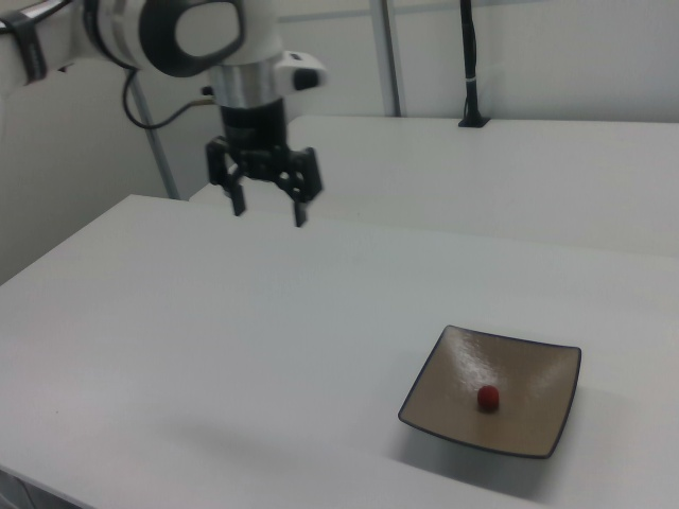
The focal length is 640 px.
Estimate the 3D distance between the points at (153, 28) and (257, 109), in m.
0.17
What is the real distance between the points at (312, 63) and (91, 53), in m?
0.23
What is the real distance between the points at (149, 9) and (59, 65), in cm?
12.9
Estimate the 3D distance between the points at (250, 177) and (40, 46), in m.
0.28
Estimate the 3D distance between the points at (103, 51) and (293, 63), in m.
0.20
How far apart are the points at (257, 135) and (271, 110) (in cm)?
3.2
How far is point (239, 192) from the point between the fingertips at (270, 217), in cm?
5.2
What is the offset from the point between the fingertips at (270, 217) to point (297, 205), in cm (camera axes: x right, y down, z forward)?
3.9, -1.3, -4.4
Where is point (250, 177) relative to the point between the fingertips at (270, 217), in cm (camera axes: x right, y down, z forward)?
-1.9, -4.8, -4.0
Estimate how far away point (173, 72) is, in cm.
61.9
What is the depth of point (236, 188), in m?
0.83
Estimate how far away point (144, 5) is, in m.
0.58
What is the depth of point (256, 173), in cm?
79.3
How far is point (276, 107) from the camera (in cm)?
73.3
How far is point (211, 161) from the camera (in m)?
0.81
